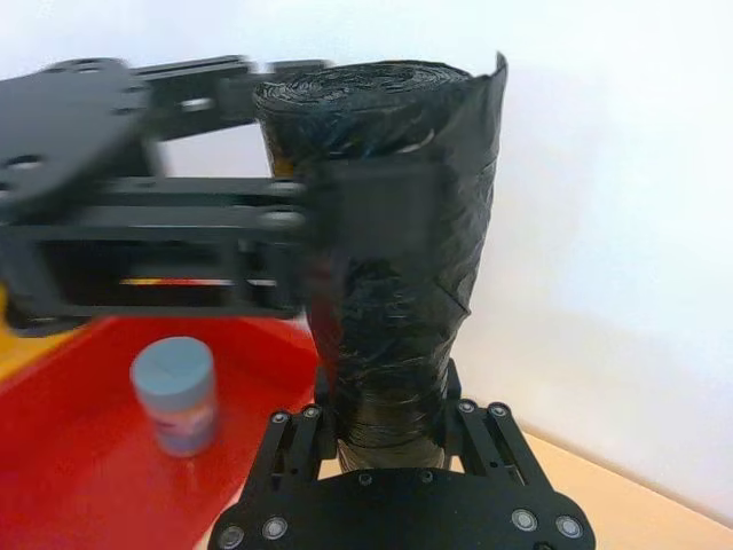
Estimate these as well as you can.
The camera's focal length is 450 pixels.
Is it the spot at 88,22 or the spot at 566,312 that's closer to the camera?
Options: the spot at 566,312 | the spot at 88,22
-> the spot at 566,312
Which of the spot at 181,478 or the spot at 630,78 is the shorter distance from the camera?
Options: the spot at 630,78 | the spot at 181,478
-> the spot at 630,78
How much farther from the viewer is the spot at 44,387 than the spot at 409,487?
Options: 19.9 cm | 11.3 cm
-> 19.9 cm
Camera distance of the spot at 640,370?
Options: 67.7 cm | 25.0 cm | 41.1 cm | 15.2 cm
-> 25.0 cm
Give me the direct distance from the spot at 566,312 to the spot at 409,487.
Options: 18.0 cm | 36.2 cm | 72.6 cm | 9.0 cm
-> 18.0 cm
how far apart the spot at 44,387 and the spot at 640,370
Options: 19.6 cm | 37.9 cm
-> 37.9 cm
